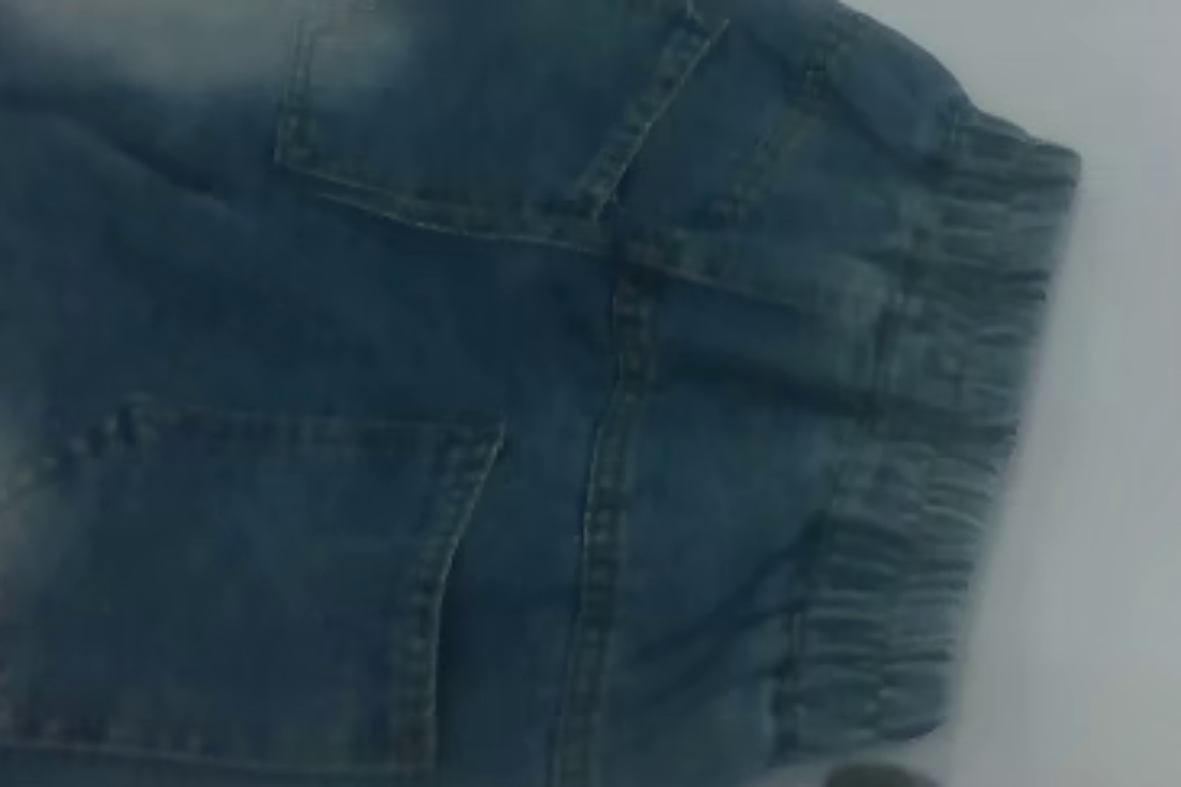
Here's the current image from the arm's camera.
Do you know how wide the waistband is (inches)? 1.6 in
